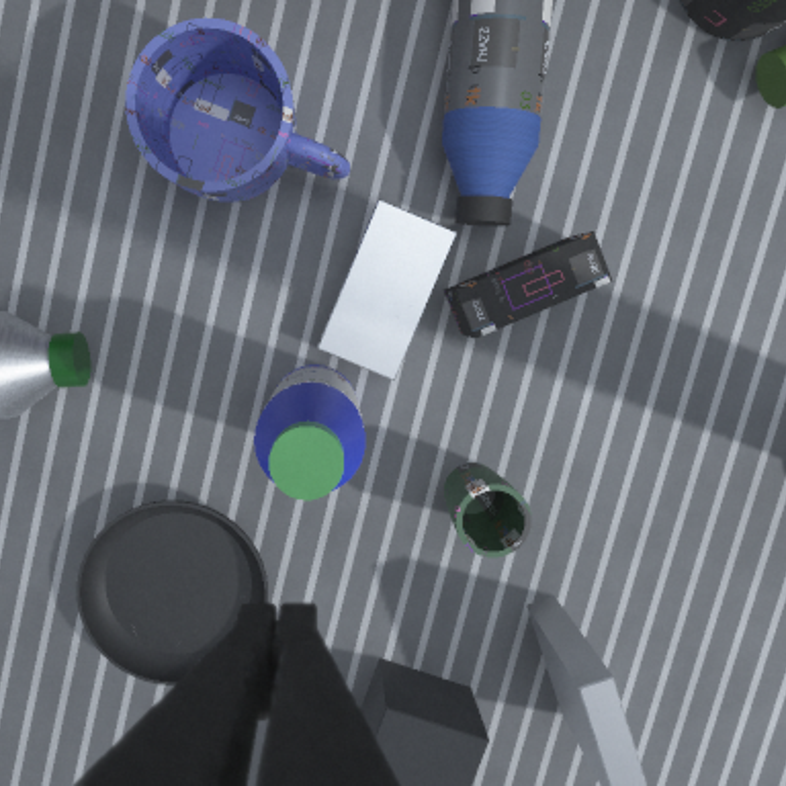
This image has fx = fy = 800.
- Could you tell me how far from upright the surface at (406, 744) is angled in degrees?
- ~90 deg
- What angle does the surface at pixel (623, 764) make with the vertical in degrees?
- ~90 deg
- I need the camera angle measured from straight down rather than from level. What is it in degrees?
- ~8 deg
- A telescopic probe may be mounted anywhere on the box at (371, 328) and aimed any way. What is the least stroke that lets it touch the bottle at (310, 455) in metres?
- ~0.01 metres
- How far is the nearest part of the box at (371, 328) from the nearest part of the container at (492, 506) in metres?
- ~0.07 metres
